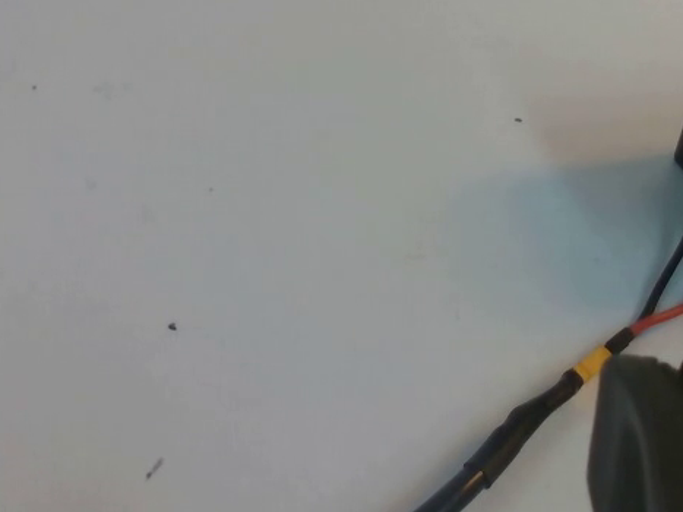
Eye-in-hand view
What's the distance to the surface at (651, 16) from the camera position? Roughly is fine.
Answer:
Around 42 cm
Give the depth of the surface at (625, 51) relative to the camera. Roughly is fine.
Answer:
Around 41 cm
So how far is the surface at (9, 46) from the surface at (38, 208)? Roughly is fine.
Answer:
Around 12 cm
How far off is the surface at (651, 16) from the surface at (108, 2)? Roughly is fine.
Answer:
Around 27 cm
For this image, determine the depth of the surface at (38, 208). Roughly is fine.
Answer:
Around 35 cm
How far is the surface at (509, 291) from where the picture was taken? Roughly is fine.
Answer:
Around 31 cm
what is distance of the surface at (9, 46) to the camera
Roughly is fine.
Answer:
Around 43 cm
